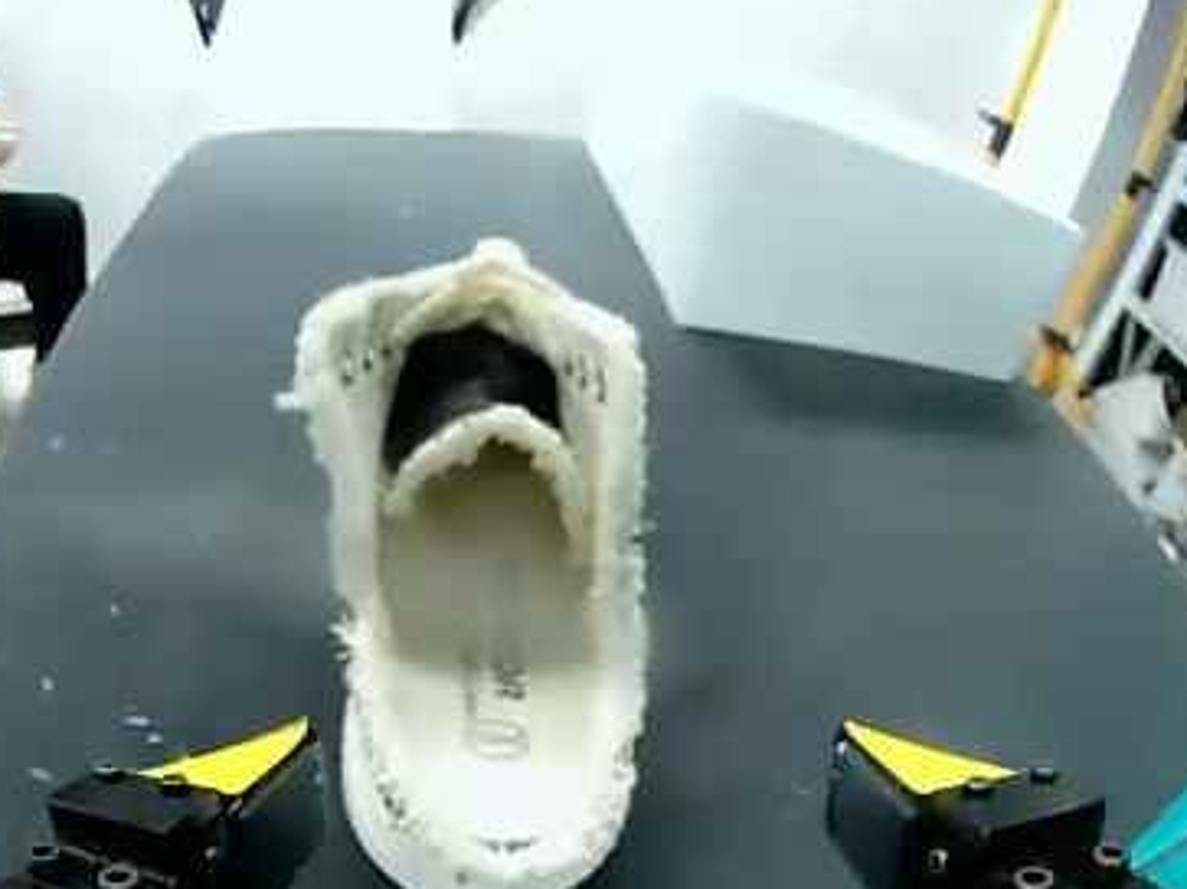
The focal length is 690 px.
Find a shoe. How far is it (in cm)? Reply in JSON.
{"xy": [488, 586], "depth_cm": 19.3}
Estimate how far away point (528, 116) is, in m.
1.422
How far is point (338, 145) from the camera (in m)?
0.561
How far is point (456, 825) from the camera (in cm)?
13.5
